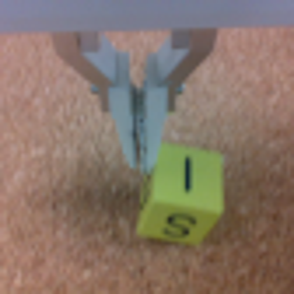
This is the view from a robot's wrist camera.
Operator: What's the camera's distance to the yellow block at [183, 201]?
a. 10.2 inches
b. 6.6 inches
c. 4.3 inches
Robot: b.
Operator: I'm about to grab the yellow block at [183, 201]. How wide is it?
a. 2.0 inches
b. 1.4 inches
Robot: b.
